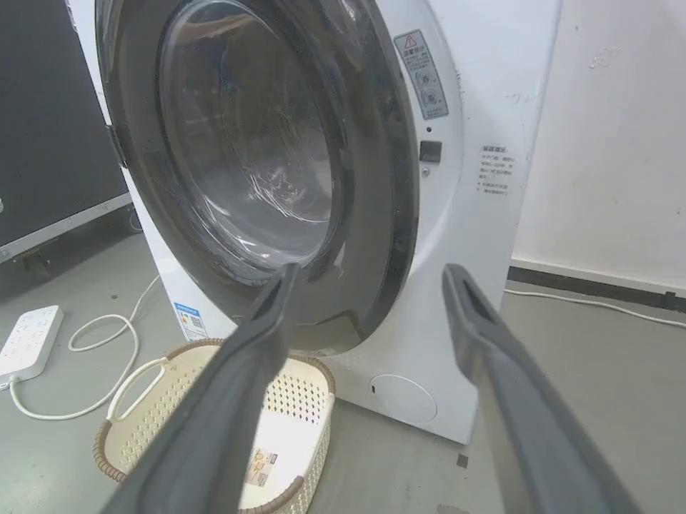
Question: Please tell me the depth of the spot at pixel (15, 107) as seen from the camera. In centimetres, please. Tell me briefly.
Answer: 91.8 cm.

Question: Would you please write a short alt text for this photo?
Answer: A gripper reaches towards a white front-loading washing machine with its dark round door open above a cream basket.

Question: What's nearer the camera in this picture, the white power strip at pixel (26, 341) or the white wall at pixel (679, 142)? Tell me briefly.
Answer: The white wall, by the look of it.

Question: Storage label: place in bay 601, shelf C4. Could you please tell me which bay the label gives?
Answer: Bay 601

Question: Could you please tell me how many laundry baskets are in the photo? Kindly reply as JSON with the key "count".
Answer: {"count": 1}

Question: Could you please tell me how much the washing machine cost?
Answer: Sorry, the photo can't show its price.

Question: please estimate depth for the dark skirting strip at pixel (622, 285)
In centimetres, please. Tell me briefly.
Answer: Somewhere near 80.5 cm.

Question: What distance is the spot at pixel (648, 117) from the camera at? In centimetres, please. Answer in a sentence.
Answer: It's 64.1 cm away.

